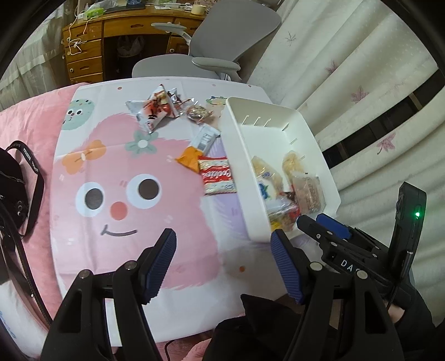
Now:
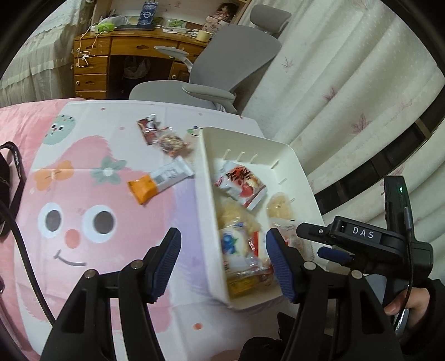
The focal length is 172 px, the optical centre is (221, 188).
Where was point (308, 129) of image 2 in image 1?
[313, 97]
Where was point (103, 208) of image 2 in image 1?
[145, 177]
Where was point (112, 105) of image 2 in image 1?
[127, 83]
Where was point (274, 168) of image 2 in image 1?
[285, 130]
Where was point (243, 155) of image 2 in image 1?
[259, 119]
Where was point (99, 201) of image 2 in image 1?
[140, 171]
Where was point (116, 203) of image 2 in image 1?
[157, 170]
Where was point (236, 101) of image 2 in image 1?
[239, 70]
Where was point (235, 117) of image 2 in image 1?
[244, 85]
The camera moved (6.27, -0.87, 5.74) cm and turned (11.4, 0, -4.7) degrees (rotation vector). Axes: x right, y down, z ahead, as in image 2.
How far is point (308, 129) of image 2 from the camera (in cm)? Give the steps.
Same point in image 1: (313, 97)
Lens distortion: too large to triangulate
Depth ≈ 38.0 cm
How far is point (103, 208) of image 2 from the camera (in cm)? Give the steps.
Same point in image 1: (145, 177)
Lens distortion: too large to triangulate
Depth ≈ 24.8 cm
